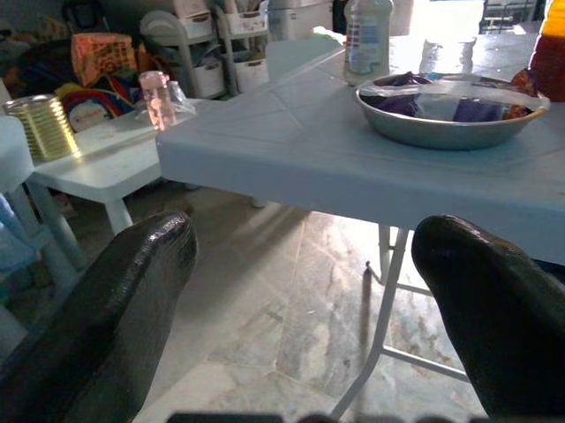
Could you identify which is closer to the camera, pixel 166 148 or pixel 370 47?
pixel 166 148

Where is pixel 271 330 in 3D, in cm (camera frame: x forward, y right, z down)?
(104.3, -4.0, 34.2)

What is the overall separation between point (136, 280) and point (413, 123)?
27.6cm

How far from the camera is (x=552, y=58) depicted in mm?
382

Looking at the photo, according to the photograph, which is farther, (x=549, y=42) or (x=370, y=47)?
(x=370, y=47)

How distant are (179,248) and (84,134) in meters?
1.369

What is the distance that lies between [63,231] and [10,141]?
0.353m

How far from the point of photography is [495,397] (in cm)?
7.2

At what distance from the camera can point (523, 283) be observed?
0.214ft

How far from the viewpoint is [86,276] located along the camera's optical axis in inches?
2.57

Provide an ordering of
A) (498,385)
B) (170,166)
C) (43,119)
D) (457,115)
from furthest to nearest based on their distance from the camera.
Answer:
(43,119)
(170,166)
(457,115)
(498,385)

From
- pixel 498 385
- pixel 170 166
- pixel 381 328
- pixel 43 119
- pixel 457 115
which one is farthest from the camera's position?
pixel 43 119

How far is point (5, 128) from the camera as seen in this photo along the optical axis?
92.5cm

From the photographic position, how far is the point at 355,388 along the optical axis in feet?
2.621

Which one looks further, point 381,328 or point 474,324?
point 381,328

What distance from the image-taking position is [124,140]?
1.169 meters

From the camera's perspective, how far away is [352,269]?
1226 mm

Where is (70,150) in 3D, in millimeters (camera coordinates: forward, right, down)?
(1105, -667, -195)

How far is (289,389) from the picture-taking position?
0.893m

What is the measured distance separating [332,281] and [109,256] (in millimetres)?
1152

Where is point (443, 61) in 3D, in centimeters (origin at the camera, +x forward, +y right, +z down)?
(41.5, 18.5, -17.7)

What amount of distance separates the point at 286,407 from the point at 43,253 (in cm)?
86.7

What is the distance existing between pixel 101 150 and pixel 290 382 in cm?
88.2
